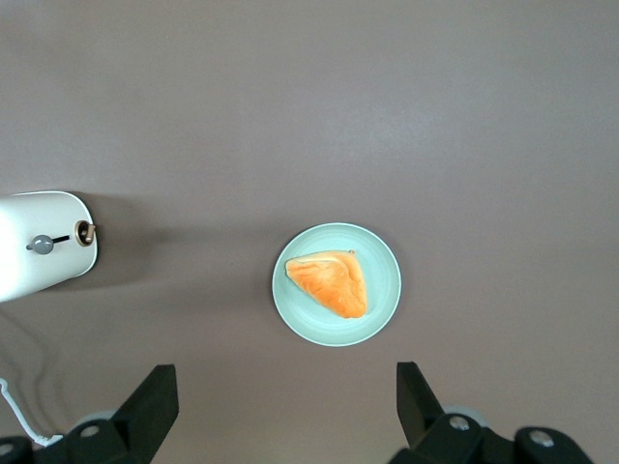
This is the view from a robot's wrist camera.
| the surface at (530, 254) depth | 59.0 centimeters |
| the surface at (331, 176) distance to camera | 57.3 centimeters |
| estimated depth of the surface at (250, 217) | 58.3 centimeters |
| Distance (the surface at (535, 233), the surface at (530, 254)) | 3.5 centimeters |
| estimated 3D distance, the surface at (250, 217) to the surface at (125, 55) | 30.2 centimeters |
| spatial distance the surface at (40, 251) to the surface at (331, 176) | 39.5 centimeters |
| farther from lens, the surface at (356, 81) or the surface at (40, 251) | the surface at (356, 81) |
